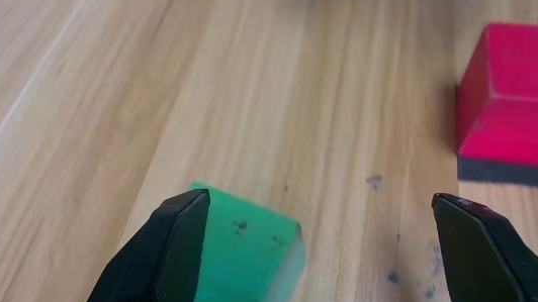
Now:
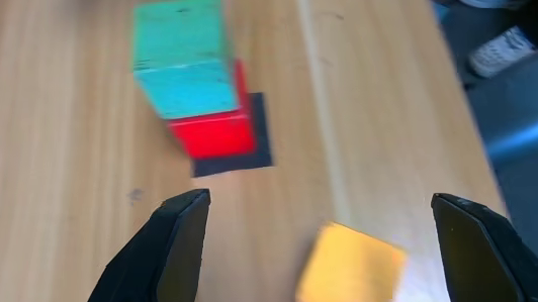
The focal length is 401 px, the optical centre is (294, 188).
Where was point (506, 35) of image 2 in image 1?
out of view
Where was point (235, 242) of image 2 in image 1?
hidden
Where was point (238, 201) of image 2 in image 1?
[527, 228]
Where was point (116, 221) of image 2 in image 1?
[347, 209]
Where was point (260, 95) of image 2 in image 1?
out of view
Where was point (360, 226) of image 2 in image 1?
out of view
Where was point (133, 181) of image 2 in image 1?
[374, 163]
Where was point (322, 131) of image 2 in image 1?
out of view
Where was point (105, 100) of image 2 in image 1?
[344, 59]
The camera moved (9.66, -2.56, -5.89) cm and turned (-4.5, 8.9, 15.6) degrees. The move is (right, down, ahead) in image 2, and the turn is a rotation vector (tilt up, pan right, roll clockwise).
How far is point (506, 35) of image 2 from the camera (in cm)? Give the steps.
Match in image 1: out of view, so can't triangulate
Depth ≈ 98.7 cm
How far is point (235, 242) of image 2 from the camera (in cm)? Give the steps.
Match in image 1: hidden, so can't triangulate
Depth ≈ 21.6 cm
